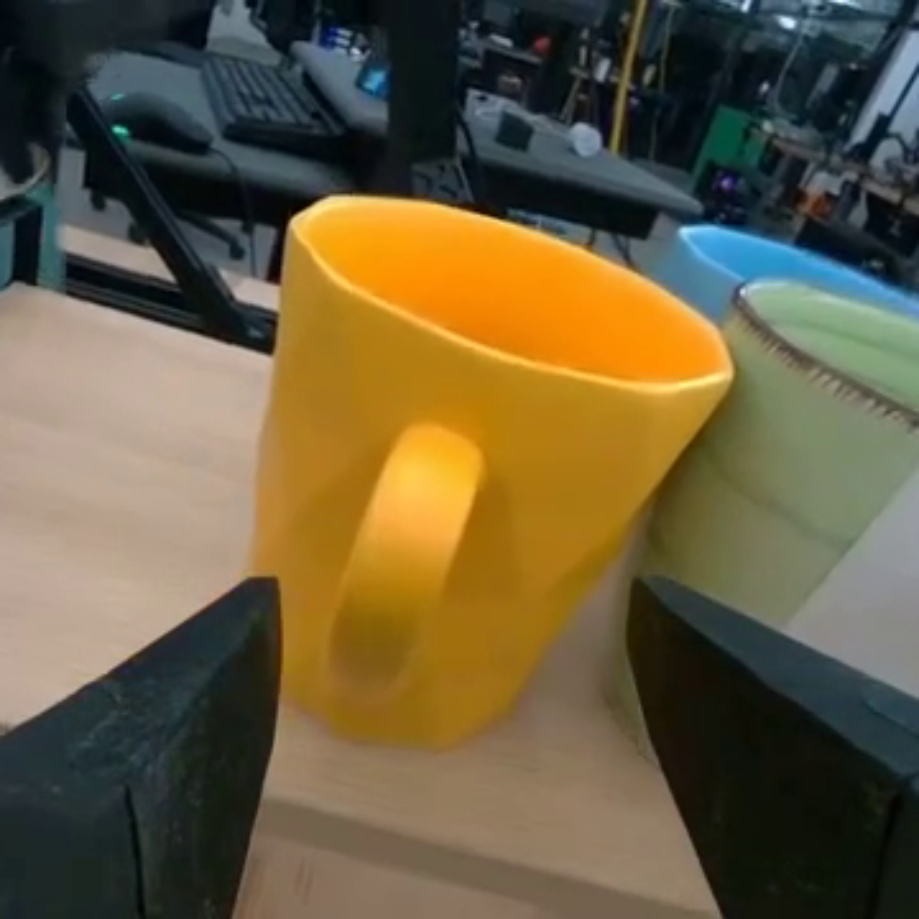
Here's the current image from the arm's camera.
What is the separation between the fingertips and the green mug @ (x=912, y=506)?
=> 8.3 cm
